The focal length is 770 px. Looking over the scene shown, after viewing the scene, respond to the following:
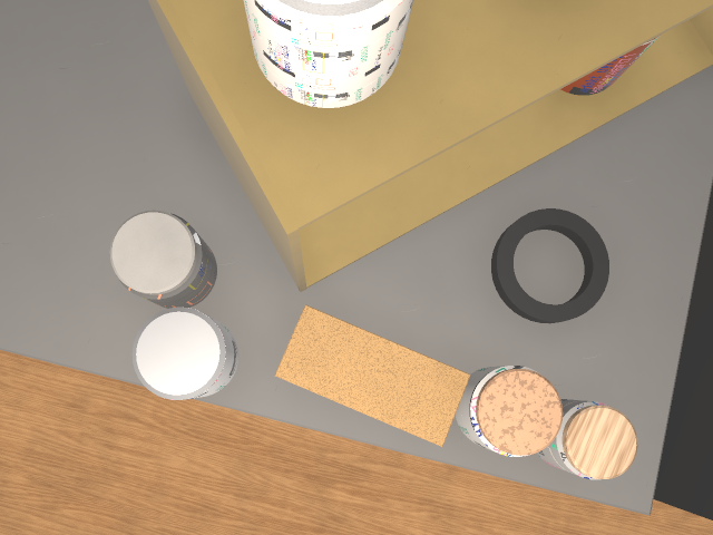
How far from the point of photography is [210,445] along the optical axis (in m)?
1.47

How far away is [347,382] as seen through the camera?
685mm

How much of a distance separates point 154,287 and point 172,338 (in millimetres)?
43

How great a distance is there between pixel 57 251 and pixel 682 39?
0.65 meters

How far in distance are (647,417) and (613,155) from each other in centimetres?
25.7

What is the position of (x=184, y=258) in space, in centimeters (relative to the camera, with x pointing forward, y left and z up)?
(61.5, 13.7, 0.8)

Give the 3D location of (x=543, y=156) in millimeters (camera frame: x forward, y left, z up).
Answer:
(760, -183, 109)

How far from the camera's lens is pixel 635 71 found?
2.550ft

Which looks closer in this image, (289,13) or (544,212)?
(289,13)

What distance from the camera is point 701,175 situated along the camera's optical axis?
0.77 metres

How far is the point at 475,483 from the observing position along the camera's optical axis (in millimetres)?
1483

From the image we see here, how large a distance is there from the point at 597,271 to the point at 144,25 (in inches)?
19.77

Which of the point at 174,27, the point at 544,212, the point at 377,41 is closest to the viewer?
the point at 377,41

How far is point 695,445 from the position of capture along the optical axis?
4.016 feet

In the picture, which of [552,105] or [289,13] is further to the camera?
[552,105]

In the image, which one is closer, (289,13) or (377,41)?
(289,13)

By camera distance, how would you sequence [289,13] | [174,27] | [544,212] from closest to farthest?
[289,13] → [174,27] → [544,212]

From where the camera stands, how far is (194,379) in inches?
24.13

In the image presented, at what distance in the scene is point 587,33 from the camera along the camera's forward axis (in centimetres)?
46.9

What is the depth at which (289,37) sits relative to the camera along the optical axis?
36.5 cm

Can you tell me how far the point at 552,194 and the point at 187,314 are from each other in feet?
1.23

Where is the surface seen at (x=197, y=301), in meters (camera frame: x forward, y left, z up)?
(0.713, 0.146, -0.031)

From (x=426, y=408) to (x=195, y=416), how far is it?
2.910 feet
